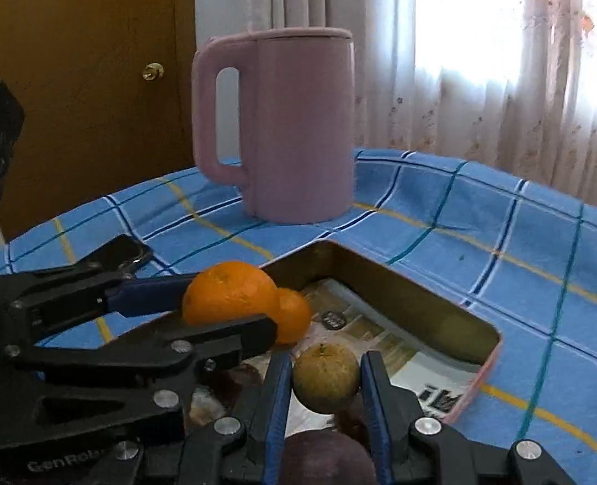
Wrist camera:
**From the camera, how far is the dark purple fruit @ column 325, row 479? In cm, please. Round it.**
The camera is separated from the dark purple fruit @ column 325, row 479 by 10 cm.

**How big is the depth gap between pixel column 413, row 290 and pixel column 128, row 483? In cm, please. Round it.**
The extra depth of pixel column 413, row 290 over pixel column 128, row 483 is 15 cm.

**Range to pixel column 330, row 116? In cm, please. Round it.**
From where the picture was taken, pixel column 330, row 116 is about 34 cm away.

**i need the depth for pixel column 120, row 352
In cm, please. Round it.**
The depth of pixel column 120, row 352 is 9 cm.

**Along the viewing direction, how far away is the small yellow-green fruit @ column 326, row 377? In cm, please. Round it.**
In this image, the depth of the small yellow-green fruit @ column 326, row 377 is roughly 11 cm.

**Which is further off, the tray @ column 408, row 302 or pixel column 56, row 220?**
When the tray @ column 408, row 302 and pixel column 56, row 220 are compared by camera distance, the farther is pixel column 56, row 220.

